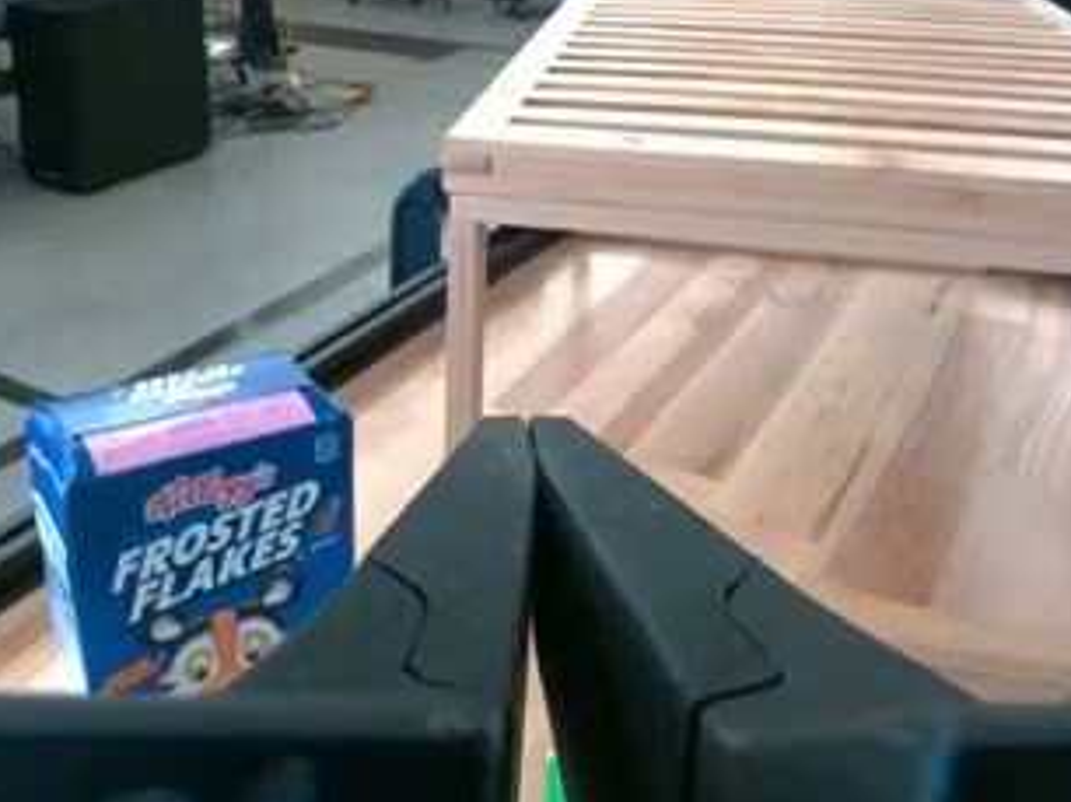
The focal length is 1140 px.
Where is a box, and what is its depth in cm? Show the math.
Pixel: (190, 464)
Edge pixels: (44, 552), (352, 507)
Size in pixels = √((352 - 44)² + (552 - 507)²) = 311 px
True size ≈ 7.5 cm
Depth = focal length · true size / size in pixels = 1140 · 7.5 / 311 = 27.5 cm
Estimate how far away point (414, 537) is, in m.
0.077
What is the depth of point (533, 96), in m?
0.390
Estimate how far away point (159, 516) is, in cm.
26.1
